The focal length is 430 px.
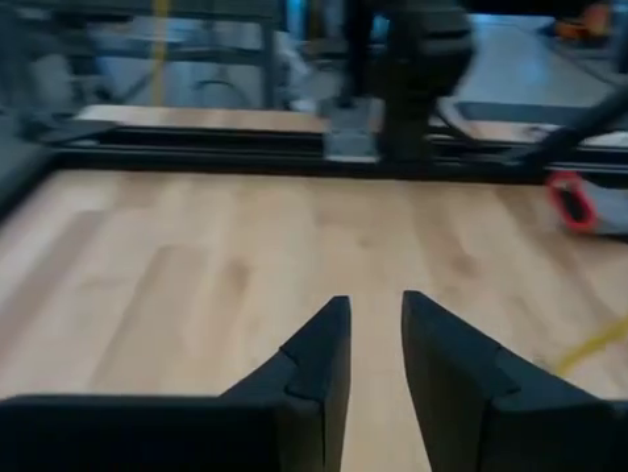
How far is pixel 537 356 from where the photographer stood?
0.273 meters

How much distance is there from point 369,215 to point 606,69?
432.9 centimetres

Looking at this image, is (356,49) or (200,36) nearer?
(356,49)

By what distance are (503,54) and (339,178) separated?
409.8cm

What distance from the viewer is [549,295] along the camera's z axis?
0.319m

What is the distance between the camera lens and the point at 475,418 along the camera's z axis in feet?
0.199

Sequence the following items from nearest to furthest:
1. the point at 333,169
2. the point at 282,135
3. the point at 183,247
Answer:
the point at 183,247 → the point at 333,169 → the point at 282,135

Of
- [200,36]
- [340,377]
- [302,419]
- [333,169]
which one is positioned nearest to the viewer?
[302,419]

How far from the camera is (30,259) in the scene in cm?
33.9

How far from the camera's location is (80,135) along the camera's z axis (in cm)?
46.9

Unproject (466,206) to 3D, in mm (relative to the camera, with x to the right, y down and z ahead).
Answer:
(153, -30, 420)

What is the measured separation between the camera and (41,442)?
3.5 centimetres

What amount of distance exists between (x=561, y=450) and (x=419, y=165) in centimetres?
42.8

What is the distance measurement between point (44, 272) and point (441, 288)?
0.985 feet

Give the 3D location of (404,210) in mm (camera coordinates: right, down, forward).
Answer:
(88, -25, 410)

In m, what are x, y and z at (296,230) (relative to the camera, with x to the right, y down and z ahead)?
(-0.015, -0.005, 0.379)

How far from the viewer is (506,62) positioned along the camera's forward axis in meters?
3.612

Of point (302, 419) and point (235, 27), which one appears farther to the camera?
point (235, 27)

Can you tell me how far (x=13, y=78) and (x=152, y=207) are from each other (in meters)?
2.220

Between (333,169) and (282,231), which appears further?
(333,169)

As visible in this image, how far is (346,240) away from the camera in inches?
14.50

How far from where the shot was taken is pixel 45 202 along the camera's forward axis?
15.83 inches

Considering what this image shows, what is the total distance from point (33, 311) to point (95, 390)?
8.8 centimetres
